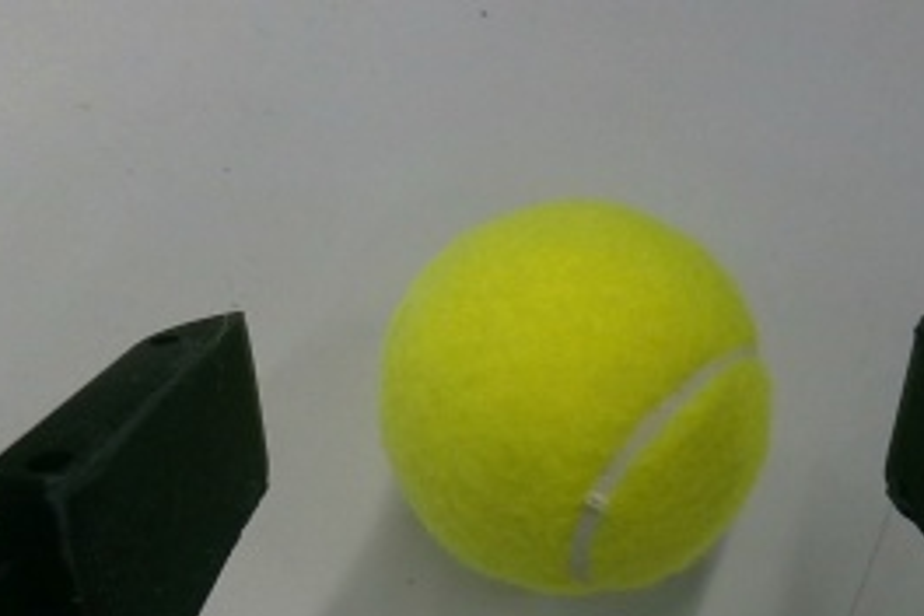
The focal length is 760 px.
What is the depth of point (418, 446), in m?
0.112
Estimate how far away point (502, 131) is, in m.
0.195
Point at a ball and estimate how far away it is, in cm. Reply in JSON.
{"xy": [575, 397], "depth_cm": 10.1}
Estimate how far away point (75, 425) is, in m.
0.072
